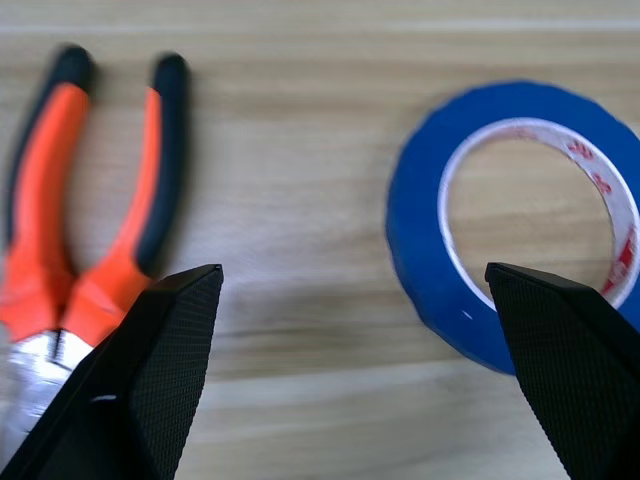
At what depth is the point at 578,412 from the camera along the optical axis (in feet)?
0.222

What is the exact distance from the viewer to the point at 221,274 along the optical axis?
0.101 m

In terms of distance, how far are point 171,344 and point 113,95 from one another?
12.7 centimetres

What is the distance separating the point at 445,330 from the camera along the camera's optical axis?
144mm

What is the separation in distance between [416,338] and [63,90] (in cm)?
15.7

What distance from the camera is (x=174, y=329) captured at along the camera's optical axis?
2.74 inches

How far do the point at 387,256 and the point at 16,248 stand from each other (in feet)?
0.418

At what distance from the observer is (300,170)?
0.159 m

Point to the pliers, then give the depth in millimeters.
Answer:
[41, 225], 129 millimeters

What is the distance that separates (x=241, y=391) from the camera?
0.139 metres

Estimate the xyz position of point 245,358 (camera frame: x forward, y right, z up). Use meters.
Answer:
(0.142, -0.025, -0.043)

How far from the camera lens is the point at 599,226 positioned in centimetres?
17.0

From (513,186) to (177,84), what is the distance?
143 mm

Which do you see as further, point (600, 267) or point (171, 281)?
point (600, 267)

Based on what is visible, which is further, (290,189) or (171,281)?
(290,189)

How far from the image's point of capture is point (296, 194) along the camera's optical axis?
0.156 m

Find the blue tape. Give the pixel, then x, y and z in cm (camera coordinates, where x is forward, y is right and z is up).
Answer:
(430, 241), at (14.9, 4.4, -0.1)

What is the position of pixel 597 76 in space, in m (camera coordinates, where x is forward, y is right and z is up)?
(0.185, 0.134, 0.078)

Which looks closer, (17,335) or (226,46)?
(17,335)
